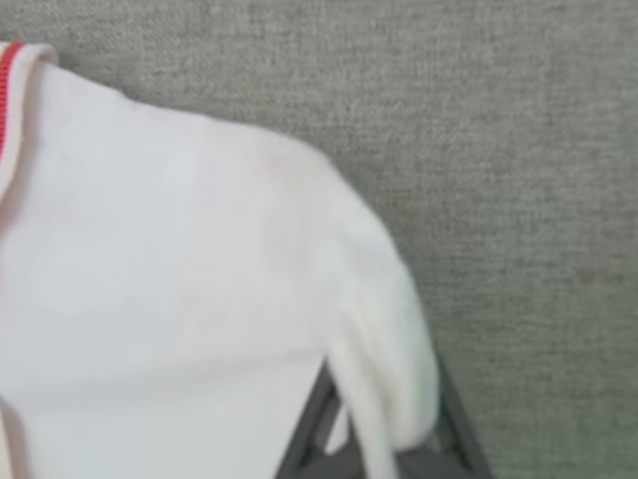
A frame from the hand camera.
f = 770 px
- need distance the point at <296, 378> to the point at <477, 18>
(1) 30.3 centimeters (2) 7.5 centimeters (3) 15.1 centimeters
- 2
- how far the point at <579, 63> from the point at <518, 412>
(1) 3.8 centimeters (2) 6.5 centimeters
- 2
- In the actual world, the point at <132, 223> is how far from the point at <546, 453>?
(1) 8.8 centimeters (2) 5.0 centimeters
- 1
